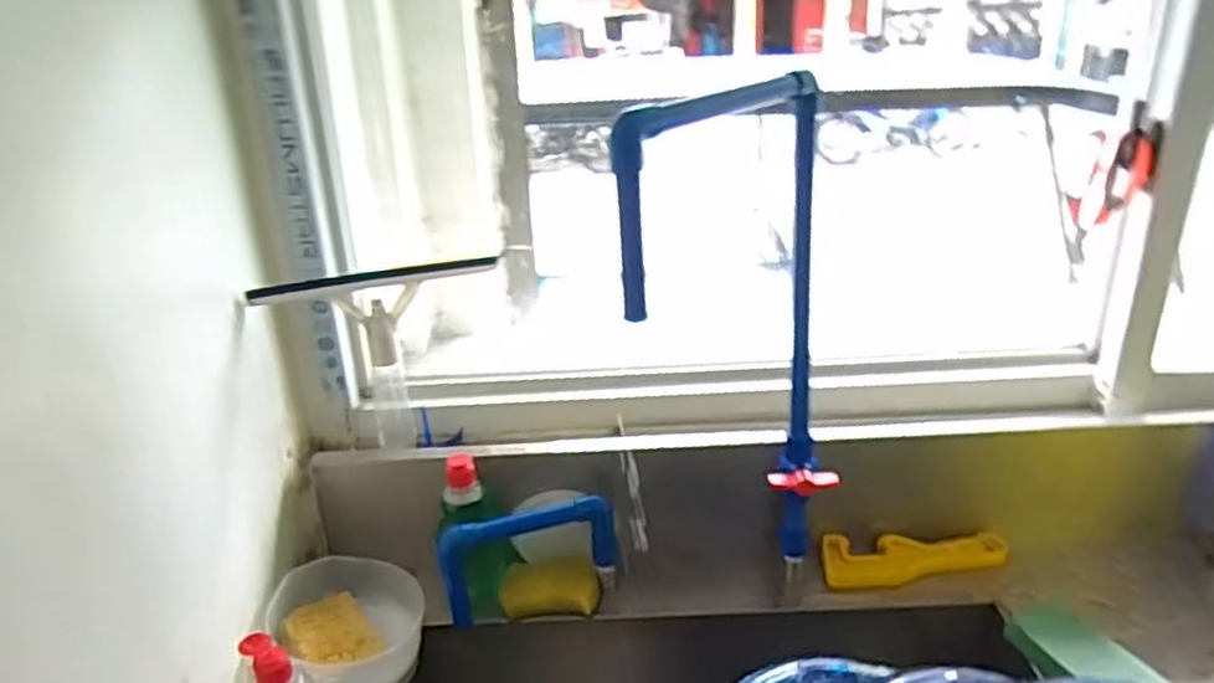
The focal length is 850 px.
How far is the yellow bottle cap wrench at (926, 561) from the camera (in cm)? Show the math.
Opposite edges: (820, 560), (1007, 558)
Physical size across the line of sight: about 20.6 cm
Size in the image = sqrt((1007 - 820)^2 + (560 - 558)^2) = 187 px
Distance from the camera = focal length * physical size / size in the image = 850 * 20.6 / 187 = 93.6 cm
